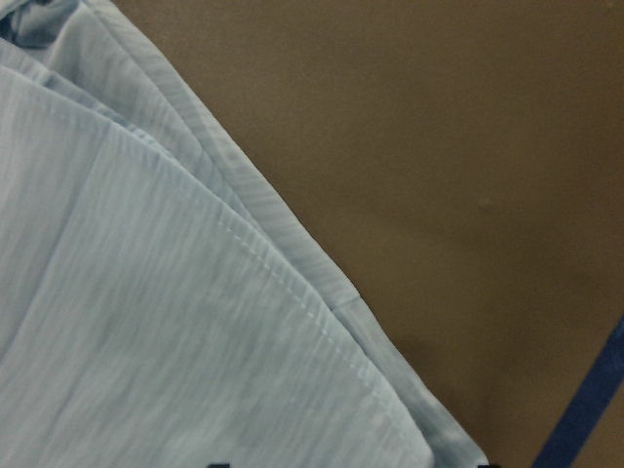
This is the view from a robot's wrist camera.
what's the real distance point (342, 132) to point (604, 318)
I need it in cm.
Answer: 10.5
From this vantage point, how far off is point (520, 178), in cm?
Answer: 14.9
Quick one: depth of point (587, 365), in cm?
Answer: 14.3
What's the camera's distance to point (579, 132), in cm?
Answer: 14.7
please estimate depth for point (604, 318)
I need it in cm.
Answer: 14.3
